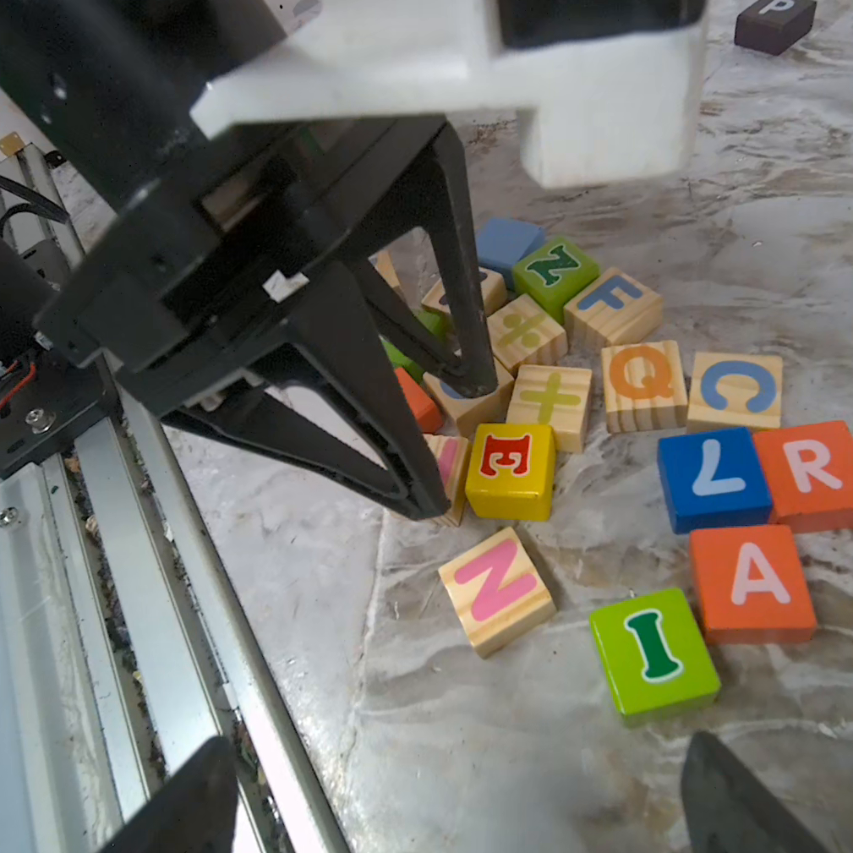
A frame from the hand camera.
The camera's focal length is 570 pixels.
### Suppose a cable pulls the dark block @ (x=773, y=23) and the blue block @ (x=718, y=494) toward the lens at the same speed. Does the dark block @ (x=773, y=23) arrive first?
no

### Which half of the picture would contain the dark block @ (x=773, y=23), right or left, after a flip that keeps the left and right edges where they are?
right

### To bring the blue block @ (x=718, y=494) and the gripper together by moving only the gripper, which way should it go in the camera view: left or right?
right

